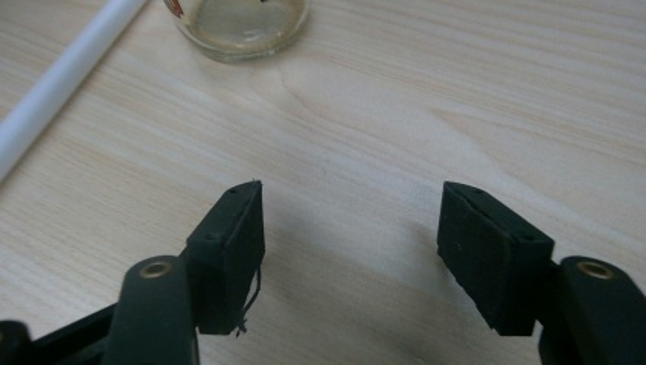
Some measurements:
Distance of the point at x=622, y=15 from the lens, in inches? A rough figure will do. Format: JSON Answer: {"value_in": 6}
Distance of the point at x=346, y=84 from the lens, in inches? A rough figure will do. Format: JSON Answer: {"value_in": 6}
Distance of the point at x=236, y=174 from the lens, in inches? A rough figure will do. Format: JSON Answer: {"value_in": 5}
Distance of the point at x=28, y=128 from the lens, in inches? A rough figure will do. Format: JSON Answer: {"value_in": 5}
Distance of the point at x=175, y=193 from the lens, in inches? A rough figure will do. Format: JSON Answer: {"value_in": 5}
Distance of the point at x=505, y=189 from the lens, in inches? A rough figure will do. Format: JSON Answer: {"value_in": 5}
